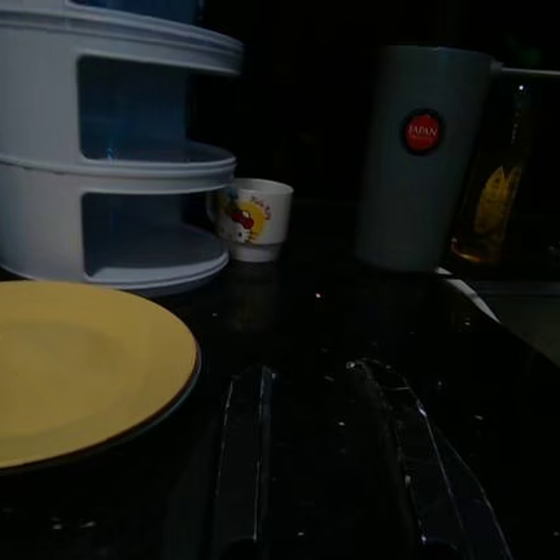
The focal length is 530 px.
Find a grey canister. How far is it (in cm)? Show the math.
Location: (432, 90)
Edges: (367, 149), (467, 166)
Apparent size = sqrt((467 - 367)^2 + (166 - 149)^2) = 101 px
True size: about 11.1 cm
Depth = focal length * true size / apparent size = 530 * 11.1 / 101 = 58.2 cm
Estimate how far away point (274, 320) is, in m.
0.46
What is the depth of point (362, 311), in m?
0.50
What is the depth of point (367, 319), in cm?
48.4
